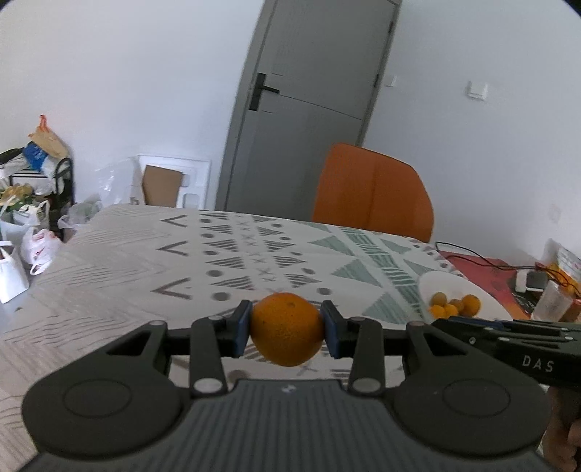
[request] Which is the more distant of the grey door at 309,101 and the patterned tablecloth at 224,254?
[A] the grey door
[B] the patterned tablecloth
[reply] [A]
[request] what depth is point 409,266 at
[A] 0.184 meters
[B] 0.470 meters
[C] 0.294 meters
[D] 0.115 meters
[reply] [B]
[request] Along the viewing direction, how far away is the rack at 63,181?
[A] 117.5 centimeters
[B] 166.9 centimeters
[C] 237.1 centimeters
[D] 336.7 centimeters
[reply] [A]
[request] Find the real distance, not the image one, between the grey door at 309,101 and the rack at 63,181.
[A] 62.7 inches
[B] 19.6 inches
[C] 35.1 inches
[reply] [A]
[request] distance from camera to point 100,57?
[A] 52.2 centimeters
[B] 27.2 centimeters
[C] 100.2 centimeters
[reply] [C]
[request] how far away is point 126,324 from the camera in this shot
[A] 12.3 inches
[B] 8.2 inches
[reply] [B]
